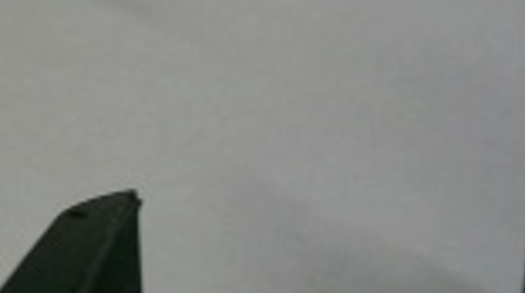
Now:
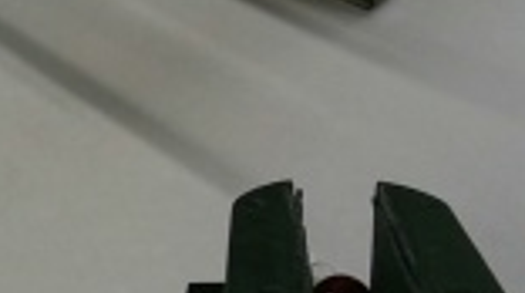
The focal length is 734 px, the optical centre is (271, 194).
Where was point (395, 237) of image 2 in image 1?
on the gripper
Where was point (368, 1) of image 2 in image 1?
out of view
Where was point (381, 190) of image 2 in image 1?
on the gripper
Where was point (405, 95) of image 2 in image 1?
out of view
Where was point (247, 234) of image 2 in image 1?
on the gripper
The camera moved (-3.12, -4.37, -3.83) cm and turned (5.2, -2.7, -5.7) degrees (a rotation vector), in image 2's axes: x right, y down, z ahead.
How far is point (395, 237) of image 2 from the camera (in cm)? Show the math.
Same point in image 1: it moves with the camera, so can't triangulate
Estimated depth: about 8.9 cm
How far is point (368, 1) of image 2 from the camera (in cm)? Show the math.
Same point in image 1: out of view, so can't triangulate
Estimated depth: about 26.1 cm
